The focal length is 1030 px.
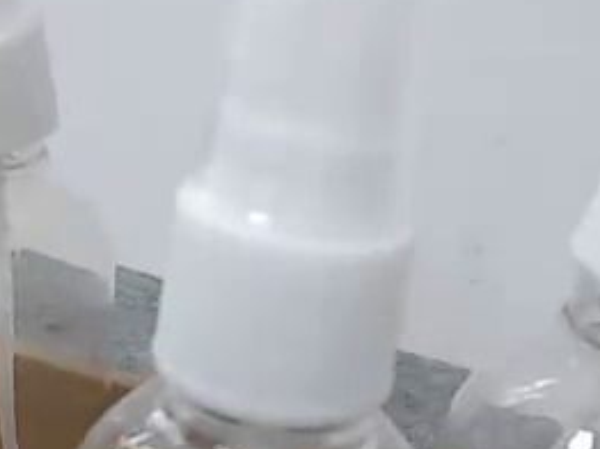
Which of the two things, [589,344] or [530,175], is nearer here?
[589,344]

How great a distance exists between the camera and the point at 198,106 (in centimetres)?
35.6

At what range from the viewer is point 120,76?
0.364 metres

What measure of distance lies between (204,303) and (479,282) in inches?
10.06

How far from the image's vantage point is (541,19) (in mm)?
304

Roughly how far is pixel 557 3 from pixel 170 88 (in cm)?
13.2

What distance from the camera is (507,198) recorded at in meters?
0.323

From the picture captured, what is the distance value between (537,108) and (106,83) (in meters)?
0.150

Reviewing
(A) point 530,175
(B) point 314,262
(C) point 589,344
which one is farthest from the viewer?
(A) point 530,175

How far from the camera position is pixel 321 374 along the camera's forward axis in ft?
0.287

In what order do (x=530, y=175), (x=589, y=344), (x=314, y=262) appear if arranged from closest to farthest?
1. (x=314, y=262)
2. (x=589, y=344)
3. (x=530, y=175)

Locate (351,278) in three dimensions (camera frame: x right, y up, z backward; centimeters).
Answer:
(0.4, -0.4, -8.5)

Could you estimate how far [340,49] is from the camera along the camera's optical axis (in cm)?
7.9

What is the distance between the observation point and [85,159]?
381 millimetres

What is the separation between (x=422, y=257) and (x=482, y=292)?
0.073ft

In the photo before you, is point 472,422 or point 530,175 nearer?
point 472,422

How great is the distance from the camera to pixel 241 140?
0.083m

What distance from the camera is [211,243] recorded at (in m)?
0.086

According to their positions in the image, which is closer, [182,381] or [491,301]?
[182,381]

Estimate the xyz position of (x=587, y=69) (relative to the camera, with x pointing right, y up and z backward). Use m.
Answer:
(0.082, 0.044, -0.302)

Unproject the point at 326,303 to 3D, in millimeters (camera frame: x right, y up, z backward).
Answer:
(2, -7, -85)

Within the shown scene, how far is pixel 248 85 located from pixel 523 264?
257 mm
